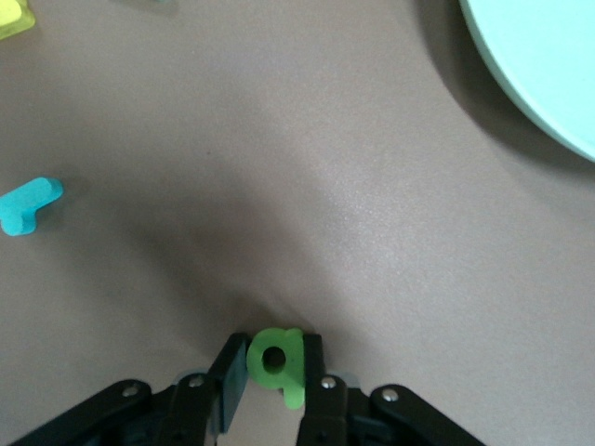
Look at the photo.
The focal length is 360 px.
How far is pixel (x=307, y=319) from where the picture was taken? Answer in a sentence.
Pixel (x=307, y=319) sits about 6.2 inches away.
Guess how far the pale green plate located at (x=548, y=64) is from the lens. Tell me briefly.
Somewhere near 5.8 inches.
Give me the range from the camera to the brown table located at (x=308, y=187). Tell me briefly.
Close to 6.1 inches.
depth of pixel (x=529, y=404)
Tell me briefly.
Roughly 6.4 inches from the viewpoint.
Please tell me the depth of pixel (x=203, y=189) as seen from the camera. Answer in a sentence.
The camera is 6.0 inches from pixel (x=203, y=189).
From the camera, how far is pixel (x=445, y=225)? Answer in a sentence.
The camera is 6.2 inches from pixel (x=445, y=225).
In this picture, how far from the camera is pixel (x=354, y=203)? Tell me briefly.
Roughly 6.1 inches from the viewpoint.
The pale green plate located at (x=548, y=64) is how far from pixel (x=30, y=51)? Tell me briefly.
About 8.4 inches apart.
